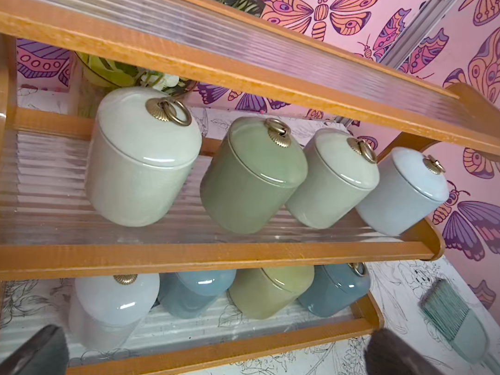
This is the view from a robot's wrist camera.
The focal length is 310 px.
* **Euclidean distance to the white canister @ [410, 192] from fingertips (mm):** 313
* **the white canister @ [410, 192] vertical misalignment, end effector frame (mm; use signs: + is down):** 82
